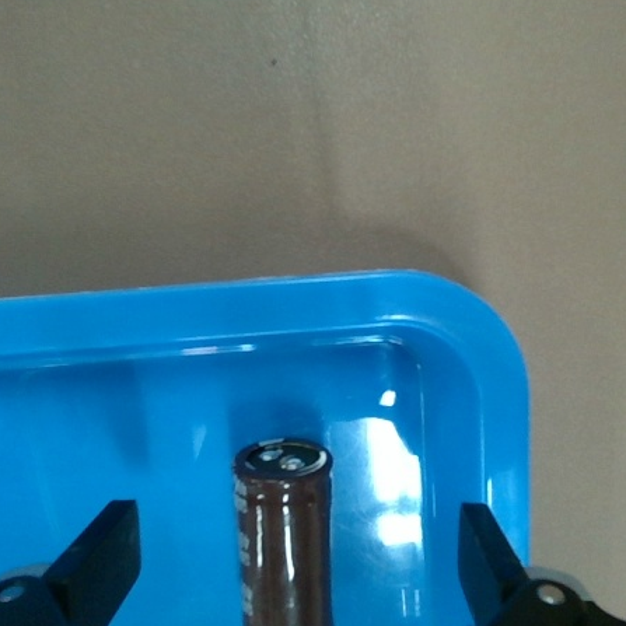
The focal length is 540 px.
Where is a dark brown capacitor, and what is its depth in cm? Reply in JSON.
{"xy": [283, 485], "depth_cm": 14.9}
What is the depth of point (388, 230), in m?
0.17
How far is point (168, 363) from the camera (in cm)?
16.9
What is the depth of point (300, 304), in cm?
13.7
